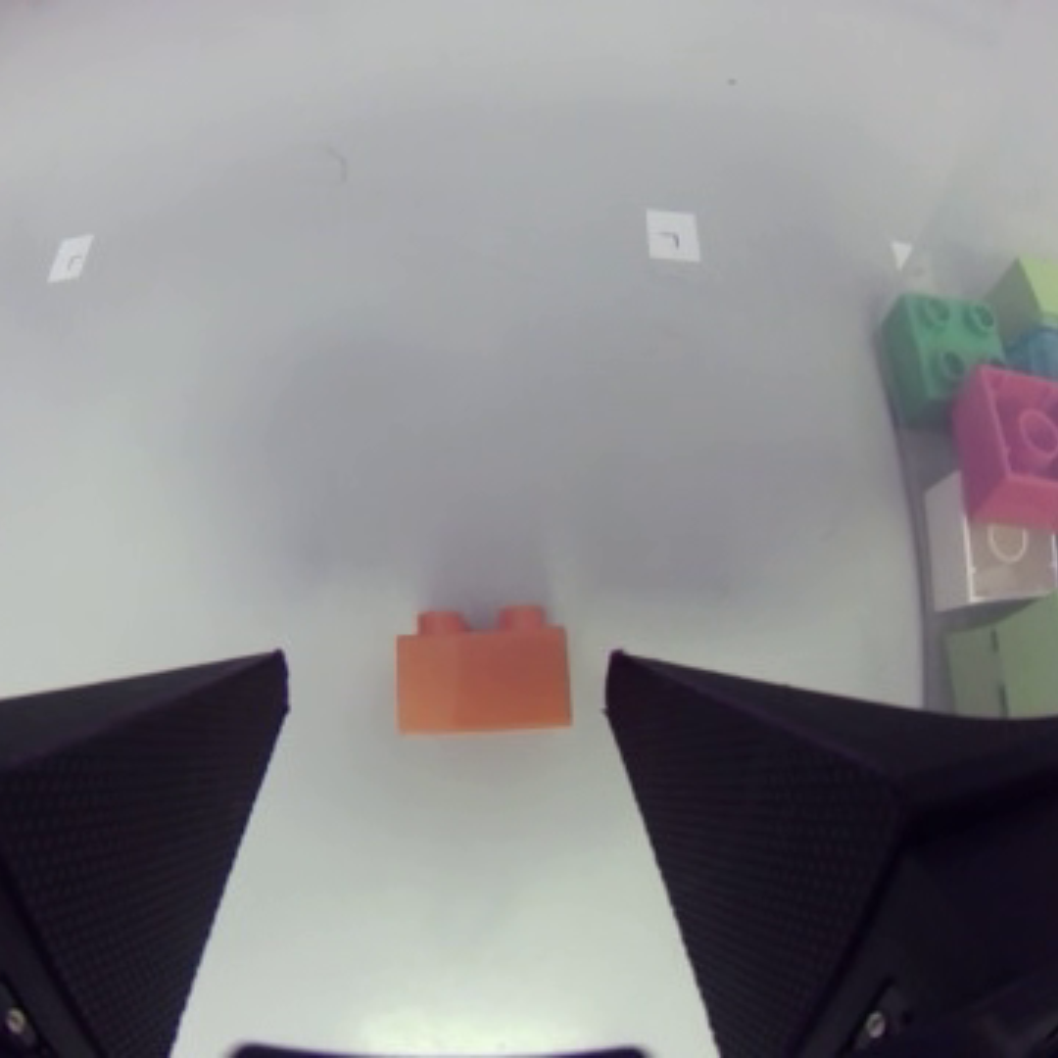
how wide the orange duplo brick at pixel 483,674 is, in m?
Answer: 0.019m.
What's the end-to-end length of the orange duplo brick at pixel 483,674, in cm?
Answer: 3.0cm.
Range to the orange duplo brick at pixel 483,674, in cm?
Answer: 11.8cm.
